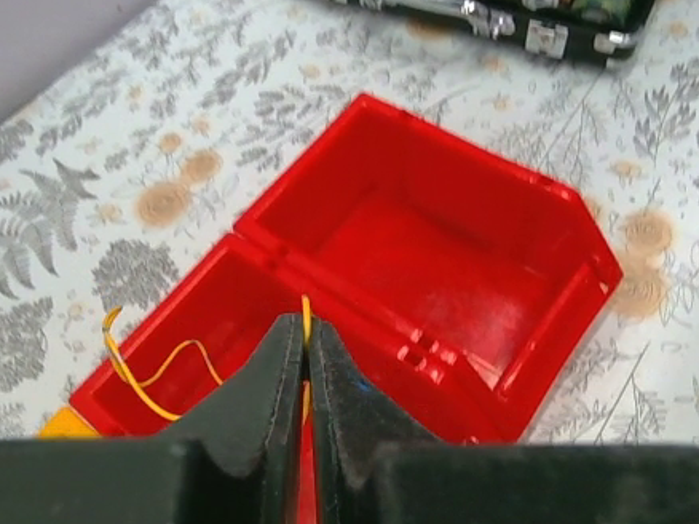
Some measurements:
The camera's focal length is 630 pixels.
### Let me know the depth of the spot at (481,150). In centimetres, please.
Approximately 34.9 cm.

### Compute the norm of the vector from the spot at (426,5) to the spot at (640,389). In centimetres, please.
Estimated: 30.2 cm.

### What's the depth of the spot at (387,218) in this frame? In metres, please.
Roughly 0.423 m.

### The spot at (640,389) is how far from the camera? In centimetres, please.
35.5 cm from the camera.

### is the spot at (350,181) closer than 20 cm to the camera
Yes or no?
no

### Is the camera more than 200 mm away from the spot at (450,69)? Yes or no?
yes

